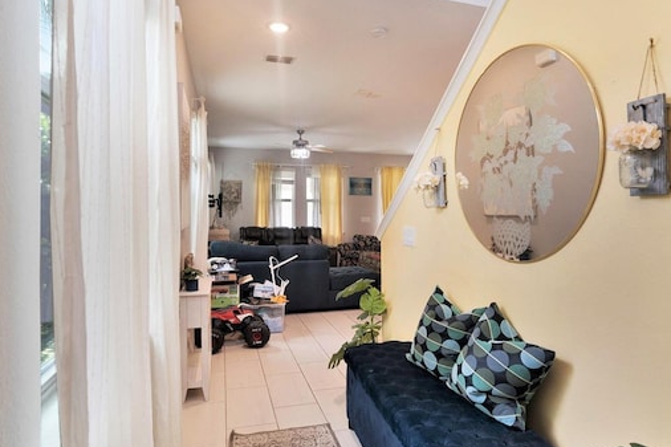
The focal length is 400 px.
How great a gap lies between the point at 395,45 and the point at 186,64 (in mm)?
1768

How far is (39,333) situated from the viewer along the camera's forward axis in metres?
0.89

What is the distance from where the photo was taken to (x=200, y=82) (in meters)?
4.27

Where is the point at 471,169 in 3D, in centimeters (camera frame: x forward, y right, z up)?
(204, 71, 29)

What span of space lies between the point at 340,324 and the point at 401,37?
3.33 m

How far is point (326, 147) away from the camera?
8.56 metres

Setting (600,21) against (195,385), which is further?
(195,385)

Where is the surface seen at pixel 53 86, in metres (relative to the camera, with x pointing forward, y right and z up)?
(0.76, -0.52, 0.25)

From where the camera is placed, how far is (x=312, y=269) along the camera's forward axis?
5.54 m

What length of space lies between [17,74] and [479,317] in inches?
74.4

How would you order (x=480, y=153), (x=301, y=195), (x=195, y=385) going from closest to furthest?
(x=480, y=153), (x=195, y=385), (x=301, y=195)

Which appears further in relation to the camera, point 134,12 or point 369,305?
point 369,305

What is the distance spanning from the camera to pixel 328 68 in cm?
379

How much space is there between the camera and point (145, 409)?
46.2 inches

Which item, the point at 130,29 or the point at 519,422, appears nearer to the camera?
the point at 130,29

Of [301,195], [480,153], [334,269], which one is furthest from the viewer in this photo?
[301,195]

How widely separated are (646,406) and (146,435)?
1.51 meters

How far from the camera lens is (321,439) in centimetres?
239

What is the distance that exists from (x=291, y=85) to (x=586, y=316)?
374 centimetres

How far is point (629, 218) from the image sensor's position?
124cm

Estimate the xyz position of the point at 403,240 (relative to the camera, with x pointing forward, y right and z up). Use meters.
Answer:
(2.83, 0.49, -0.12)

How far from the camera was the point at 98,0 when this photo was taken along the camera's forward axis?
3.10ft

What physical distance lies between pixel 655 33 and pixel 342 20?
2.11 meters
